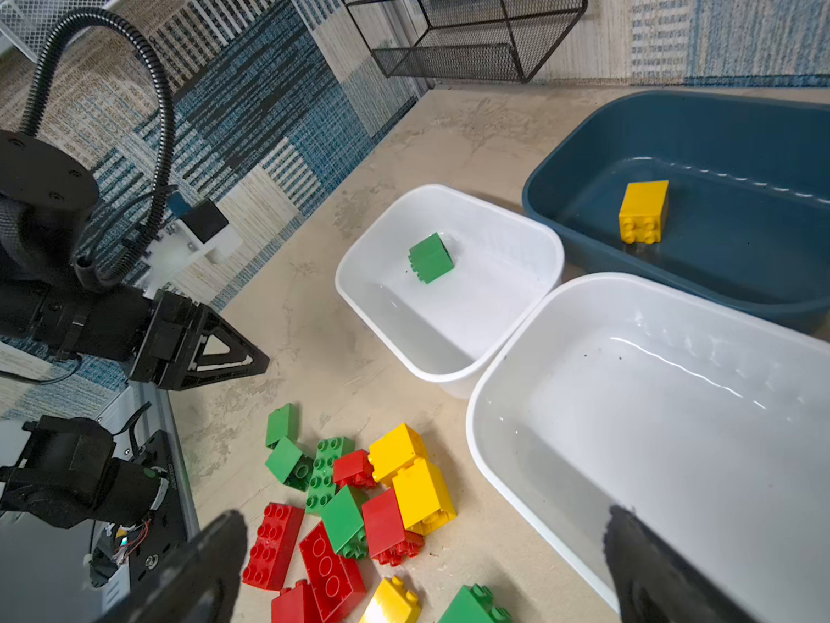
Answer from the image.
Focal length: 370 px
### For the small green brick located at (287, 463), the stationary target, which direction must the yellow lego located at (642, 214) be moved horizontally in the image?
left

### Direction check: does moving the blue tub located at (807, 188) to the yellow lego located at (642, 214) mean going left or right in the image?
left

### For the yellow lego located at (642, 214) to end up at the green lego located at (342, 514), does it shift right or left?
left

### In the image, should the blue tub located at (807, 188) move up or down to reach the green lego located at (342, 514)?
down

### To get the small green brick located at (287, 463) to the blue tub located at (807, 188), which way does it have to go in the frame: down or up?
up

